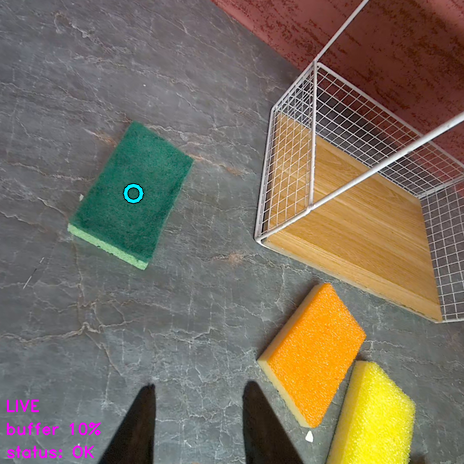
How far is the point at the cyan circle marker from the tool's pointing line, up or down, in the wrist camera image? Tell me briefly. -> Target offset 0.6cm up.
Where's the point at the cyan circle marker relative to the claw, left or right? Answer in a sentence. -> I'm going with left.
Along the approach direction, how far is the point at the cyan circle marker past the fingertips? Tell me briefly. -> Close to 17.7cm.
